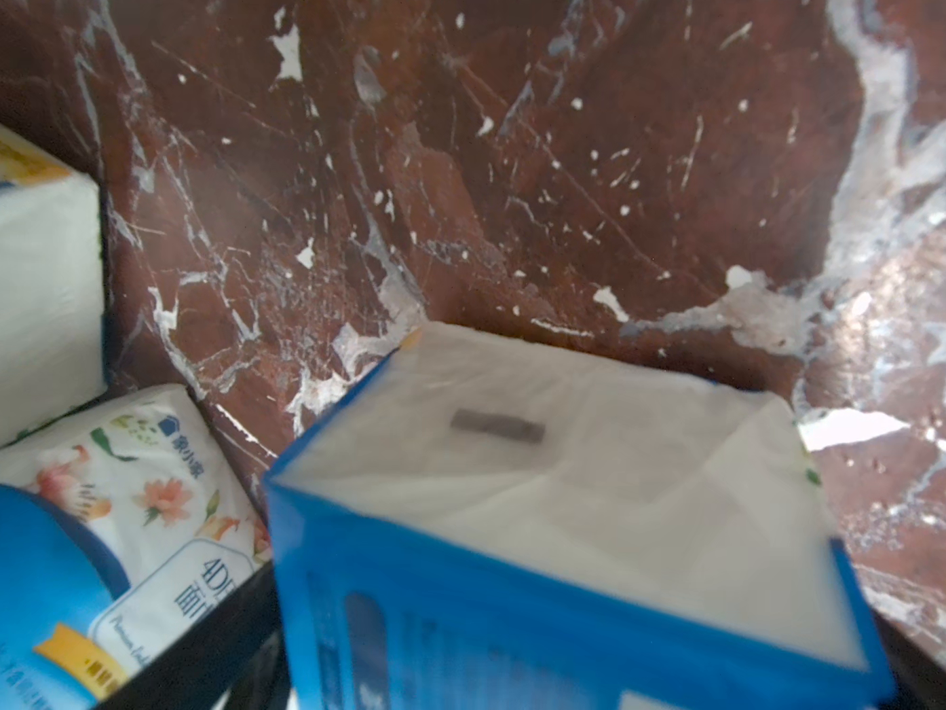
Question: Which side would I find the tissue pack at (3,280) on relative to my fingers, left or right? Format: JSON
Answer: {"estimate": "left"}

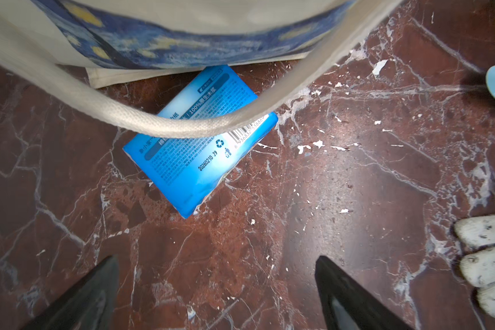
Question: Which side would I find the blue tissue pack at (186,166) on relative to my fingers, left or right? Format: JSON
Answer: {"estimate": "left"}

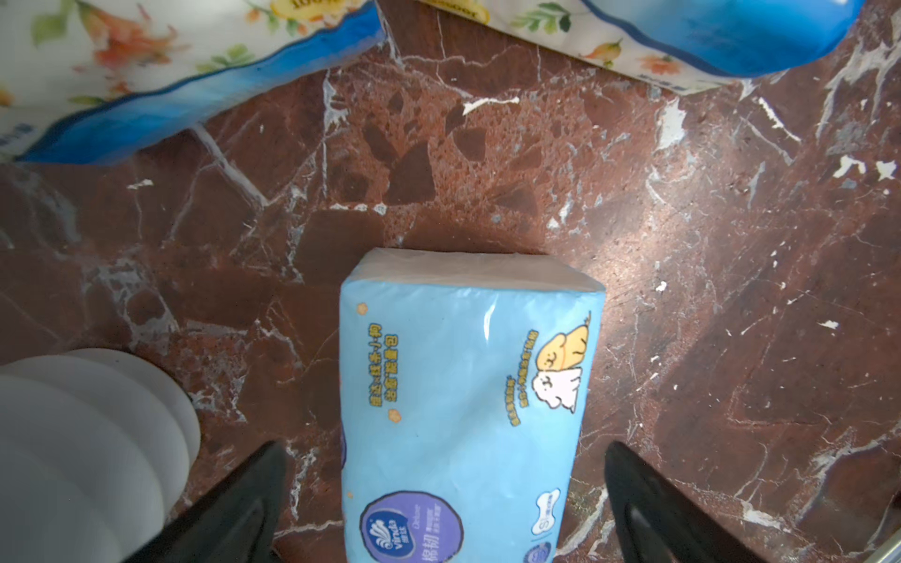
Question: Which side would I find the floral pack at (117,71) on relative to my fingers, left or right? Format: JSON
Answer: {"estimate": "left"}

